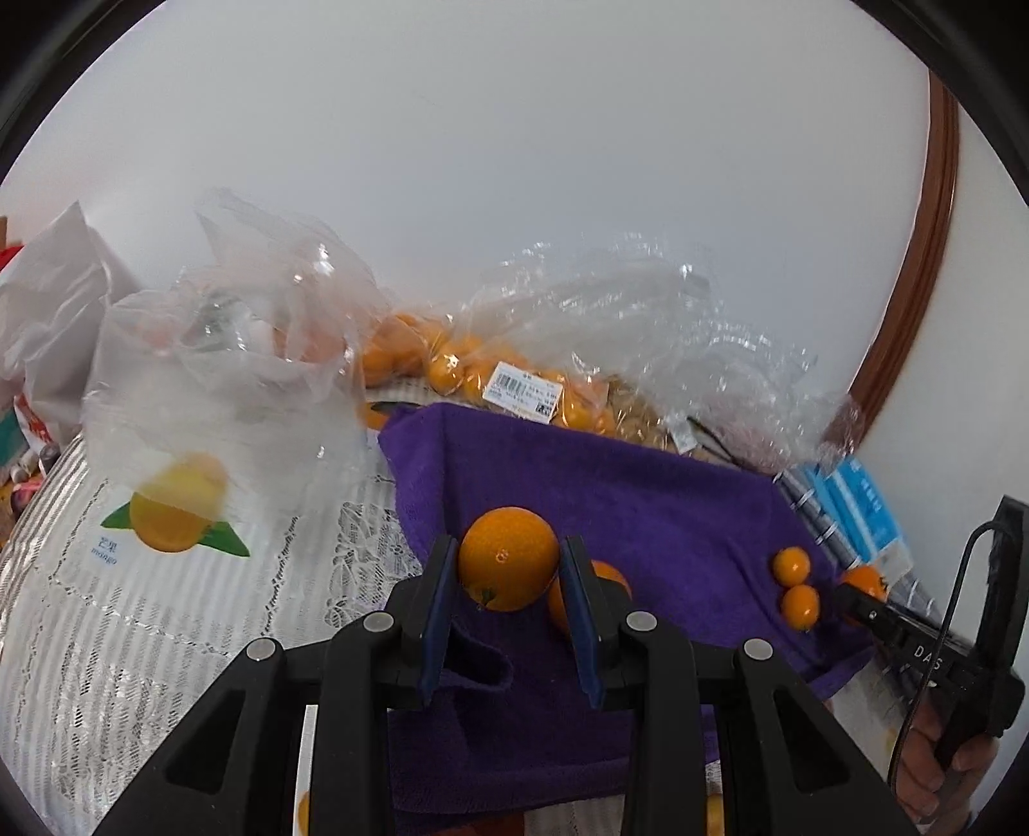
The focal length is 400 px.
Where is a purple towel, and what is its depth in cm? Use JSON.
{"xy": [509, 732], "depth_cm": 12.6}
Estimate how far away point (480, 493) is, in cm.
22.5
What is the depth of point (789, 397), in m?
0.487
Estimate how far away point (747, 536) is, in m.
0.281
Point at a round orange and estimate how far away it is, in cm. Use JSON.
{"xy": [509, 550], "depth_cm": 11.0}
